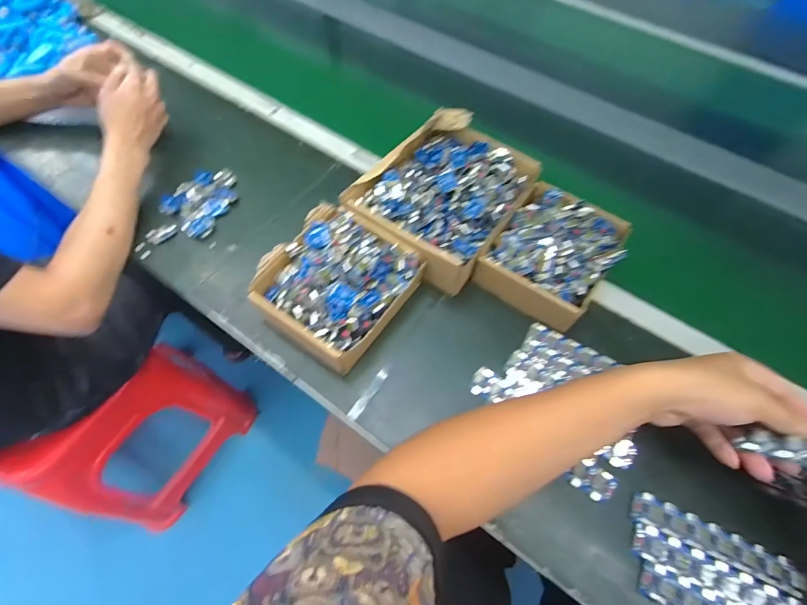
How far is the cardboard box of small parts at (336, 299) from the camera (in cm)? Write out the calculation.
Endpoints: (375, 227), (287, 338)
Physical size ≈ 16.8 cm
Apparent size = sqrt((375 - 287)^2 + (338 - 227)^2) = 142 px
Focal length ≈ 390 px
Distance from the camera = focal length * physical size / apparent size = 390 * 16.8 / 142 = 46.1 cm
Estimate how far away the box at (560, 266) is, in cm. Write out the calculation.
Endpoints: (594, 205), (518, 311)
Physical size ≈ 16.4 cm
Apparent size = sqrt((594 - 518)^2 + (311 - 205)^2) = 130 px
Distance from the camera = focal length * physical size / apparent size = 390 * 16.4 / 130 = 49.2 cm
